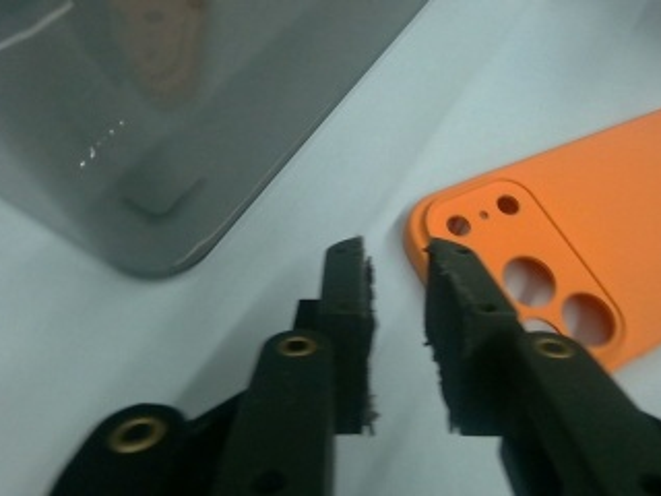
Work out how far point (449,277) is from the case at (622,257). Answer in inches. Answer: 3.8 inches.
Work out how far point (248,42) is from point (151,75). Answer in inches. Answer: 1.7 inches.
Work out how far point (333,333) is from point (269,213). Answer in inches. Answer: 3.5 inches.
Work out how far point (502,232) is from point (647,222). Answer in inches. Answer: 2.2 inches.
